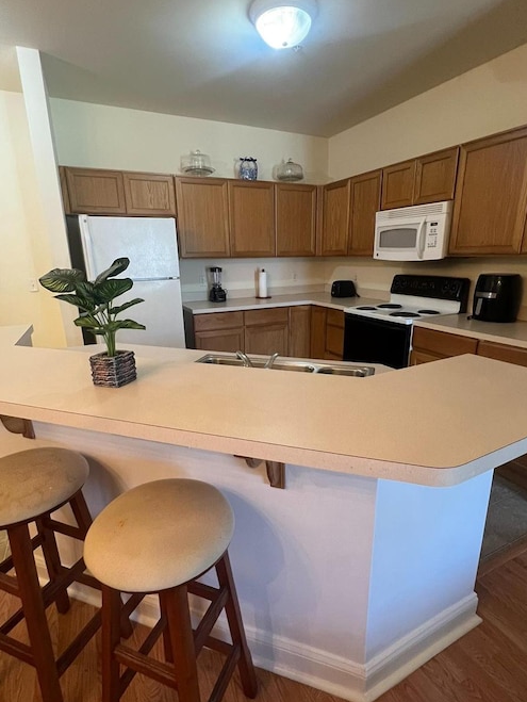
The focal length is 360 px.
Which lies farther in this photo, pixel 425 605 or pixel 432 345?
pixel 432 345

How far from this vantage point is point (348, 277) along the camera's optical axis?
4.34 metres

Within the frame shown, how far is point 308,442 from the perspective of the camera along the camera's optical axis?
771 mm

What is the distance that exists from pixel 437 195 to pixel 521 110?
0.68 metres

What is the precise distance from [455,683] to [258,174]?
4.24 m

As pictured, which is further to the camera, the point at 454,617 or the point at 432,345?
the point at 432,345

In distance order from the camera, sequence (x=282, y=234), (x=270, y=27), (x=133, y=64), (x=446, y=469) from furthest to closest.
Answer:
(x=282, y=234)
(x=133, y=64)
(x=270, y=27)
(x=446, y=469)

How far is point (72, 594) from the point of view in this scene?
155cm

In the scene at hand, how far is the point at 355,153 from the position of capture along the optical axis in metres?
3.98

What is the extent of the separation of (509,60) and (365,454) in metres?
3.17

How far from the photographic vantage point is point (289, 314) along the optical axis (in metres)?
3.83

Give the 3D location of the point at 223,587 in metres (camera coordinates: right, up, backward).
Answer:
(-0.12, -0.71, -1.07)

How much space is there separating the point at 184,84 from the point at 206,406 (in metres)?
2.99

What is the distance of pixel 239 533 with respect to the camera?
118 centimetres

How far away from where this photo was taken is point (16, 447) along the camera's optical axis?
143 centimetres

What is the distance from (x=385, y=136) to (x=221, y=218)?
1.78m

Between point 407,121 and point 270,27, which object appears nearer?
point 270,27

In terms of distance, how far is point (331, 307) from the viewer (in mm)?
3648

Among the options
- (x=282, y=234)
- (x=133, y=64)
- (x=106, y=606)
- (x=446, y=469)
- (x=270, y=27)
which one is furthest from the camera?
(x=282, y=234)

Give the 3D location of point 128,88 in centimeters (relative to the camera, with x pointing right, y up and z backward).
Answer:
(-109, 211, -296)

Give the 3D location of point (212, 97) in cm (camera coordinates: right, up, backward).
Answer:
(-44, 217, -314)

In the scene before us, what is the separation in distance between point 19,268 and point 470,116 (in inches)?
155

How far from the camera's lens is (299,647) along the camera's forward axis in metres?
1.20
